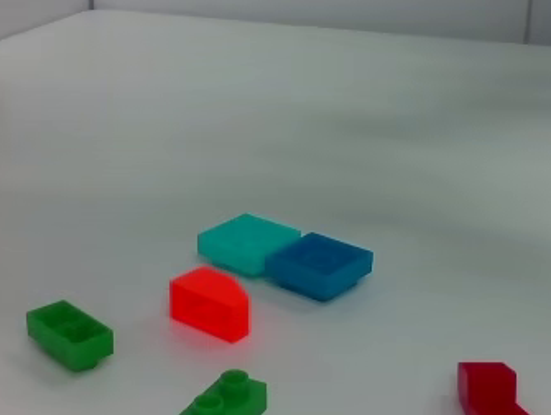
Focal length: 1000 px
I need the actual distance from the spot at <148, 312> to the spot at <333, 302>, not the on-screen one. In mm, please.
Looks like 71 millimeters.
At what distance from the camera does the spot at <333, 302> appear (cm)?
The camera is 38.9 centimeters from the spot at <333, 302>.
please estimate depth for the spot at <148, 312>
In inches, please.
About 15.0 inches.
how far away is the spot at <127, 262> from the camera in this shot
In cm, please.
It's roughly 42.0 centimeters from the lens.
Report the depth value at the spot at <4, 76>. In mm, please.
About 697 millimeters from the camera.
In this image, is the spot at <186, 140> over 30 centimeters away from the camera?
Yes
